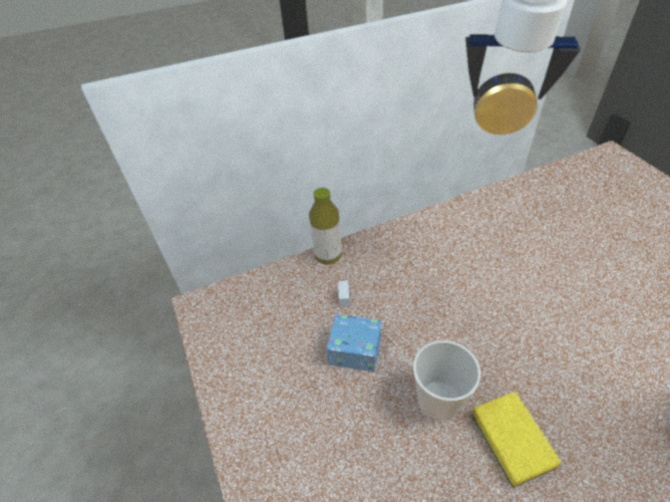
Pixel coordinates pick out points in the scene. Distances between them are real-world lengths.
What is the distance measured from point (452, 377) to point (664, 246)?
553 millimetres

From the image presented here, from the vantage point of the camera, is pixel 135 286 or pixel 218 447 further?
pixel 135 286

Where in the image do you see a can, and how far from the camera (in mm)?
[504, 104], 620 mm

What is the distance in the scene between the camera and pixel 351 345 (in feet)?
2.351

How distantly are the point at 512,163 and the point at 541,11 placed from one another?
3.315ft

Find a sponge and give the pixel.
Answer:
[514,439]

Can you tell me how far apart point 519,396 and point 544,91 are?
17.74 inches

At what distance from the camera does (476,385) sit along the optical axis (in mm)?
607

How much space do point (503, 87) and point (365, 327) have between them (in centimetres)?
40.9

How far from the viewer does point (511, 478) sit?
0.598 metres

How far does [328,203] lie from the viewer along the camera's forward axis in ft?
2.671

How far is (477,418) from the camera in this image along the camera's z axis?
659 mm

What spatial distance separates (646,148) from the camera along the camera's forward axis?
223.5 cm

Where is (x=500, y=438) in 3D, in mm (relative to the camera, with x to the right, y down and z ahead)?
(231, 263, 628)

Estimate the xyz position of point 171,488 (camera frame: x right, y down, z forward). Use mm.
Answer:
(-492, 721, 1407)

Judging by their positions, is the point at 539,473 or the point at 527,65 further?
the point at 527,65

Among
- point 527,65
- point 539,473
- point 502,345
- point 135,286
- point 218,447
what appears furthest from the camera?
point 135,286

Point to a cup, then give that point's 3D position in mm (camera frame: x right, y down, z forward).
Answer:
[445,378], at (172, 200, 706)

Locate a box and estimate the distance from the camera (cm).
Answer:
(354, 343), 71.9 cm

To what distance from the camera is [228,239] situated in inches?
46.18

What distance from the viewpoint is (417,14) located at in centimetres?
98.4
